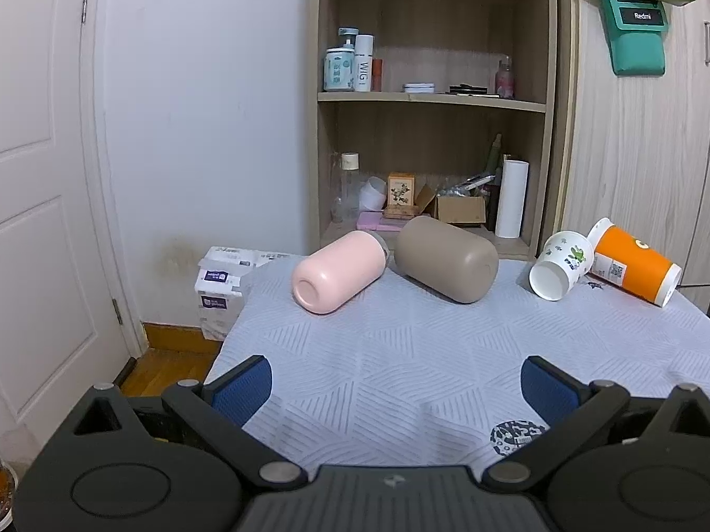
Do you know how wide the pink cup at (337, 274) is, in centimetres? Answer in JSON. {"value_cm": 6.1}
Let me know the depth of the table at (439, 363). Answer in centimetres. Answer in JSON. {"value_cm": 33.1}
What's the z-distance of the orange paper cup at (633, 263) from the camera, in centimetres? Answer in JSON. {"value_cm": 44.0}
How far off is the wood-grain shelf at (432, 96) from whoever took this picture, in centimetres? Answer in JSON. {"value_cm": 70.9}
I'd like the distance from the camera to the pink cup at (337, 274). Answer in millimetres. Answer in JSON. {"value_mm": 390}
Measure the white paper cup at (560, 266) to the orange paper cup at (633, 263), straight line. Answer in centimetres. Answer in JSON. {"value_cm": 12.3}
